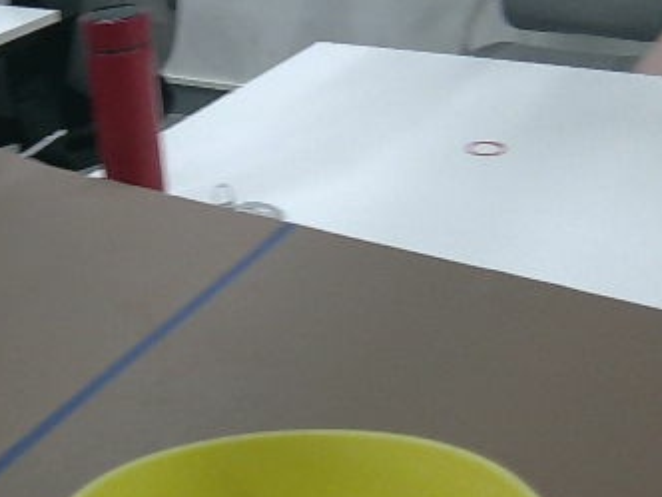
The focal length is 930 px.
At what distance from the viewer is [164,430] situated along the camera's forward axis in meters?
0.532

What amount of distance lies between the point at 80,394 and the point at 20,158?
39.4cm

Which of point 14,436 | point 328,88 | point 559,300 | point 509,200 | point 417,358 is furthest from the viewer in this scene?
point 328,88

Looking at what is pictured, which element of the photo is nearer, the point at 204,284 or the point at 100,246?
the point at 204,284

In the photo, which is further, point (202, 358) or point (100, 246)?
point (100, 246)

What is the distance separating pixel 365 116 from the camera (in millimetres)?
1062

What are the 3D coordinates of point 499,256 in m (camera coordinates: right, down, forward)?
(0.140, 0.006, 0.799)

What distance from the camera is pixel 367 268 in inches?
26.41

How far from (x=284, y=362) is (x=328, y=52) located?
746 millimetres

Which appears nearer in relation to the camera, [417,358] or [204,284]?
[417,358]

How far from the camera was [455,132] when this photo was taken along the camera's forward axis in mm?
1020

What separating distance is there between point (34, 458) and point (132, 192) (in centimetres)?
32.8

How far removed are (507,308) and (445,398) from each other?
9.9cm

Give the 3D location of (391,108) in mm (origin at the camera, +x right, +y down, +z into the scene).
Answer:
(70, -162, 1078)

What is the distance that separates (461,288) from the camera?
64.2 cm

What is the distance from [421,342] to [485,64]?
0.660 meters

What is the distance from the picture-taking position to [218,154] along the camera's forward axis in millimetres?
1003

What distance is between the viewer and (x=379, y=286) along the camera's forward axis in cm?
64.8

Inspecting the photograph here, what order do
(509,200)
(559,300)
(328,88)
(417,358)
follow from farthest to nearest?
1. (328,88)
2. (509,200)
3. (559,300)
4. (417,358)

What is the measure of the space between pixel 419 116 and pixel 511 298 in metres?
0.463

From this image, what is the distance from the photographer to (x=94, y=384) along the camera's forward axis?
570 millimetres

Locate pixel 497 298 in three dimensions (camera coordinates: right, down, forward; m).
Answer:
(0.109, 0.033, 0.630)

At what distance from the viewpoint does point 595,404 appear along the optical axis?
53.6cm
